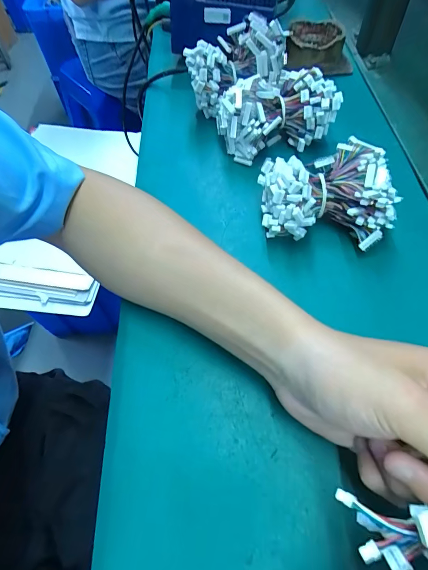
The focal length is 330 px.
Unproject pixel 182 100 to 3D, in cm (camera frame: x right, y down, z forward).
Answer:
(-4.2, -25.2, 44.7)

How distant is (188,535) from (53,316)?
2.917 feet

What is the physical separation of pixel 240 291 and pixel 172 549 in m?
0.165

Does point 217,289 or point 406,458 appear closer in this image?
point 406,458

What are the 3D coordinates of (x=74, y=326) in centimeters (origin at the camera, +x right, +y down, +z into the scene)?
(-42.8, 12.6, 100.3)

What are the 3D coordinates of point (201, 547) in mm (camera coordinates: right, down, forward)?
(-8, 161, 201)

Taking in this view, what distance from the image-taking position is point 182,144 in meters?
0.430

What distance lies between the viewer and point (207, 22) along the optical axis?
19.41 inches

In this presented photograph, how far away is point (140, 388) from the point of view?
252 millimetres

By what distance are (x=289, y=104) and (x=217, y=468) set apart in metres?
0.352

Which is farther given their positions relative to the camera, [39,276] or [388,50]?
[39,276]

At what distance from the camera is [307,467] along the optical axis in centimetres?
21.9

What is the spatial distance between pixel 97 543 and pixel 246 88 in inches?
16.43

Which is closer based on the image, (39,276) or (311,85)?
(311,85)

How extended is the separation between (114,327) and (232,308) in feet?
2.806

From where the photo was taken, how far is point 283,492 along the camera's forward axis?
0.212 m

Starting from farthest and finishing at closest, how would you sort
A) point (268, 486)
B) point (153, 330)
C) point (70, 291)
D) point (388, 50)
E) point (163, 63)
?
point (70, 291), point (163, 63), point (388, 50), point (153, 330), point (268, 486)

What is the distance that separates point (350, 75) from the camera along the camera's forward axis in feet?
1.533

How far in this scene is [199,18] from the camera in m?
0.488

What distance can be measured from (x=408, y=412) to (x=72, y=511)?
11.93 inches

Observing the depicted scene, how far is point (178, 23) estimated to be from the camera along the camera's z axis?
572 mm

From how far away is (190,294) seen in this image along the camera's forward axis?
229 millimetres

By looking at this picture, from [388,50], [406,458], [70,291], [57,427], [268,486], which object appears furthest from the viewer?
[70,291]
